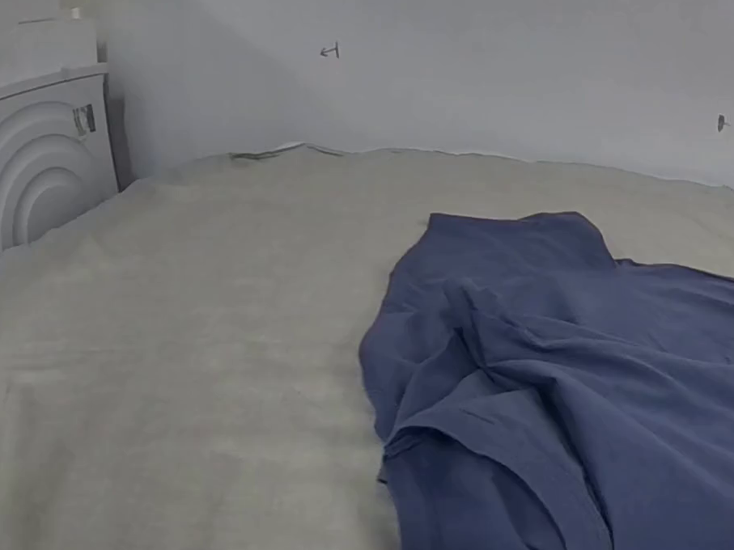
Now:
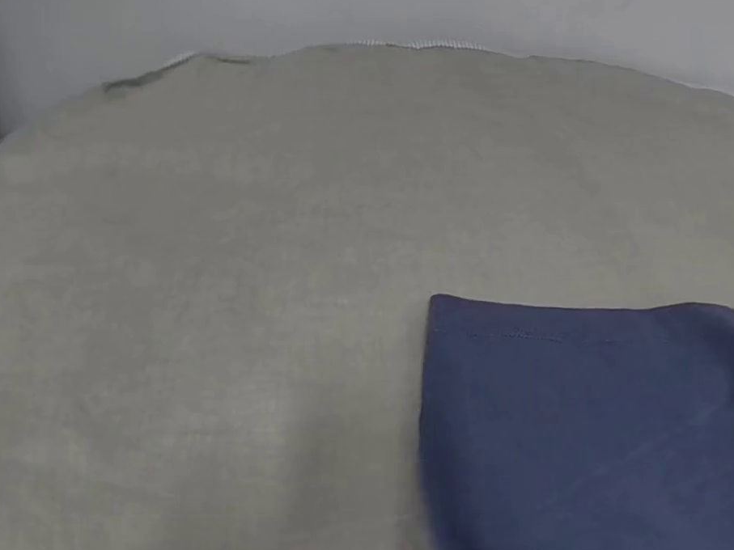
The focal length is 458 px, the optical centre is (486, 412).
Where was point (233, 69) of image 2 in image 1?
[329, 158]
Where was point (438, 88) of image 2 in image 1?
[462, 179]
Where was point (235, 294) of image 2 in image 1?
[348, 247]
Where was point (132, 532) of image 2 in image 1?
[296, 301]
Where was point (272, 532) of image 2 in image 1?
[358, 300]
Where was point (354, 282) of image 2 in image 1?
[403, 247]
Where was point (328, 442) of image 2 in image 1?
[385, 283]
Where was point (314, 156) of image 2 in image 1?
[386, 206]
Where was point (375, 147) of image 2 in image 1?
[420, 204]
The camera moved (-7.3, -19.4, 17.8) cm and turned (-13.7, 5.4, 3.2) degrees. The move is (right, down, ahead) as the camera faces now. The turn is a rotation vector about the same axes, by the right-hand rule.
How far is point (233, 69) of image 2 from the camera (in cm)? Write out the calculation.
In image 1: (329, 158)
Lens distortion: too large to triangulate
Estimated depth ≈ 44.0 cm
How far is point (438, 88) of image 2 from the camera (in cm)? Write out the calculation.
In image 1: (462, 179)
Lens distortion: too large to triangulate
Estimated depth ≈ 37.9 cm
